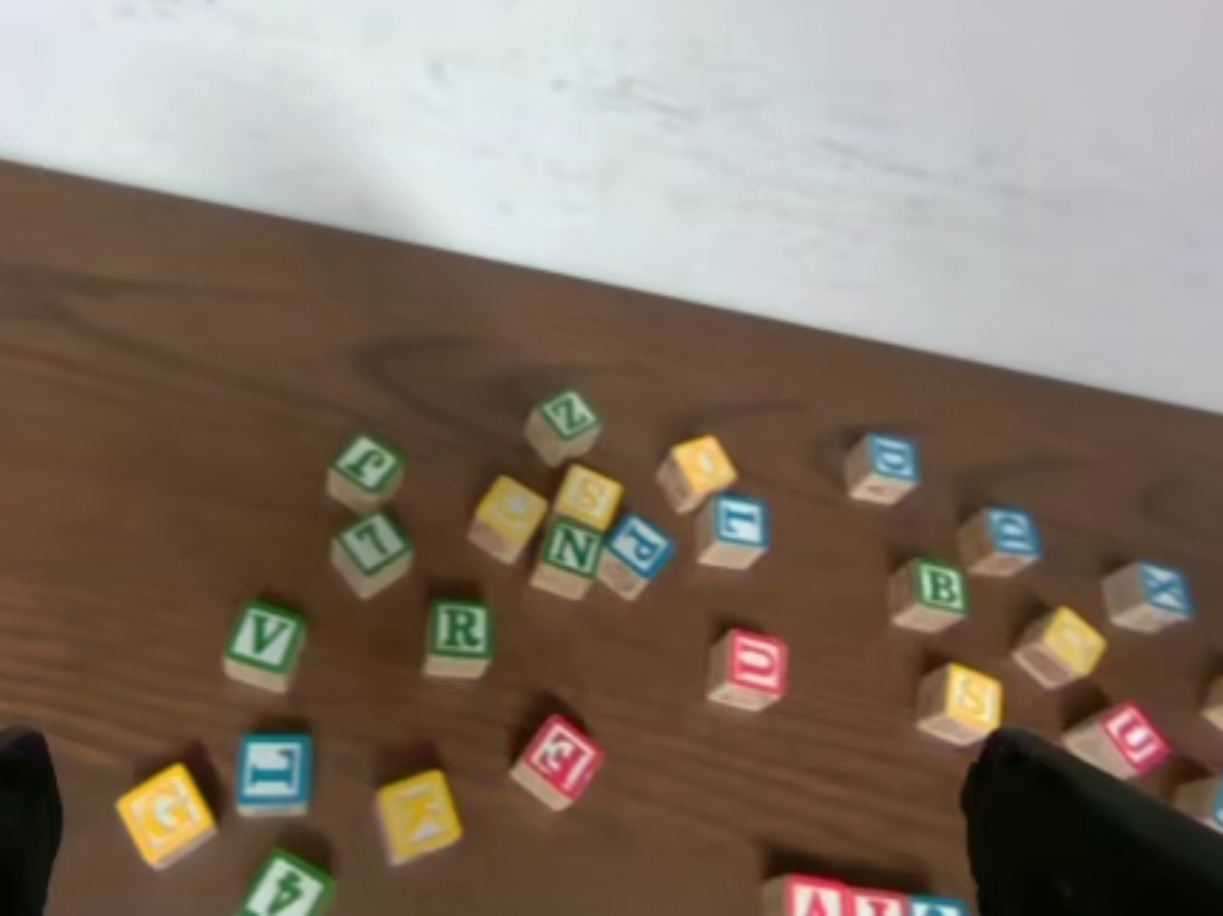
Can you estimate how wide the yellow block at (419, 815) actually is? Use centimetres. Leave out the unit.
Answer:
3.3
Find the distance between the yellow block at (419, 815) and the camera. Use centimetres. Leave out the unit.
Answer:
40.7
